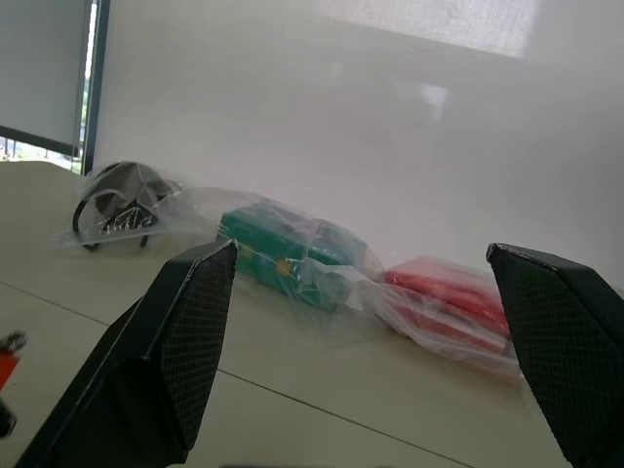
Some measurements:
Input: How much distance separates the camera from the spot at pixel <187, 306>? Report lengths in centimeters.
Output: Roughly 6.9 cm from the viewpoint.
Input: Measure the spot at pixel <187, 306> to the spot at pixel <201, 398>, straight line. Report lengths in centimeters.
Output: roughly 2.0 cm
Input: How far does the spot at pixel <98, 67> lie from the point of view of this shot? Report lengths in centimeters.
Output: 81.7 cm or so.
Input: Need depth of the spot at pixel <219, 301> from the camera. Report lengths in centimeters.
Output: Around 8.8 cm.
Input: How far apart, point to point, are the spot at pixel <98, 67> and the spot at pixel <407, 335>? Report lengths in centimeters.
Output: Around 82.6 cm, point to point.
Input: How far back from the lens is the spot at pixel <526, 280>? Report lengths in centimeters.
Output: It's roughly 8.5 cm from the lens.
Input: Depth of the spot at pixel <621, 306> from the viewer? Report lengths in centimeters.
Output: About 6.6 cm from the camera.
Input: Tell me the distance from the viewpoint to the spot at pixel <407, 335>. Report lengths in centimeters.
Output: It's 46.1 cm away.
